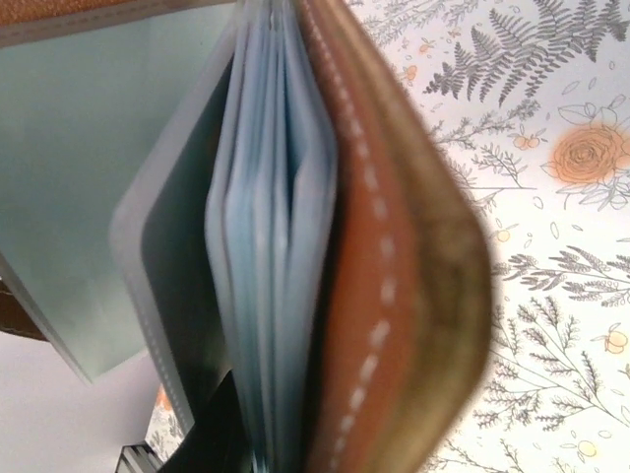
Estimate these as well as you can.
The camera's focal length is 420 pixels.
* **the point at 529,99 camera range (millimetres):** 357
* **Euclidean the point at 518,408–the point at 529,99 (millimetres):** 238
* **the point at 581,103 camera range (millimetres):** 329
* **Euclidean the point at 599,329–the point at 531,413 (millimetres):** 71
* **distance from camera to the point at 599,329 (millimetres):** 285
* **distance the point at 35,412 to the point at 559,202 (millimetres):** 654
